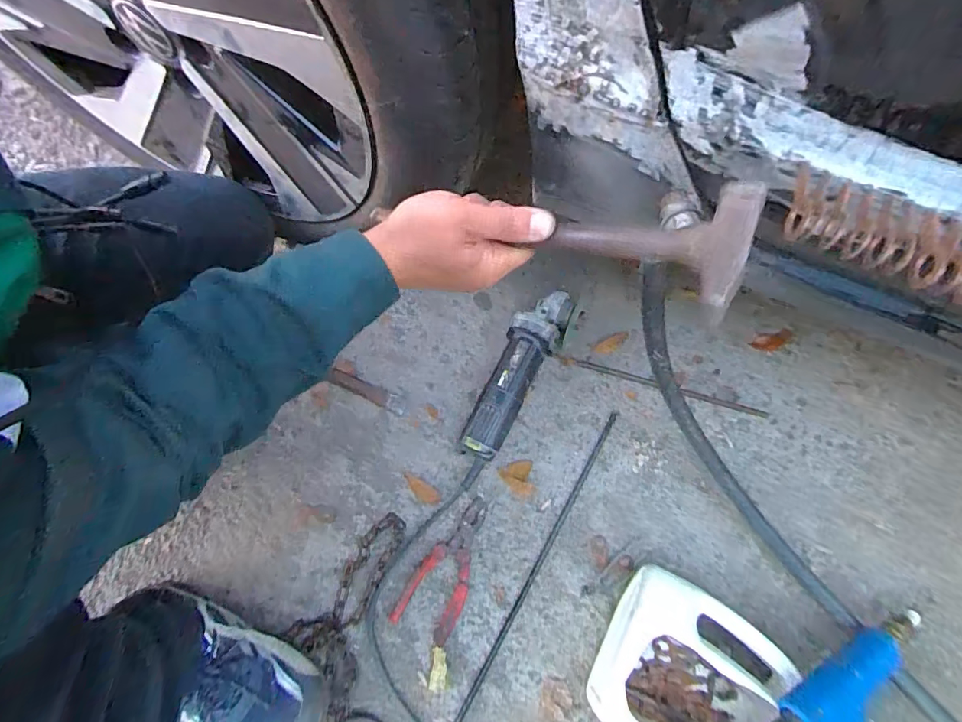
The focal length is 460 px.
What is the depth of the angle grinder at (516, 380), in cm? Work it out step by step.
Opposite edges: (560, 291), (466, 452)
Physical size ≈ 26.6 cm
Size in the image = √((560 − 466)² + (452 − 291)²) = 186 px
Distance = focal length × physical size / size in the image = 460 × 26.6 / 186 = 65.8 cm
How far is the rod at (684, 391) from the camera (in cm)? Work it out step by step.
Opposite edges: (566, 359), (768, 416)
Physical size ≈ 31.4 cm
Size in the image = √((768 − 566)² + (416 − 359)²) = 210 px
Distance = focal length × physical size / size in the image = 460 × 31.4 / 210 = 68.8 cm
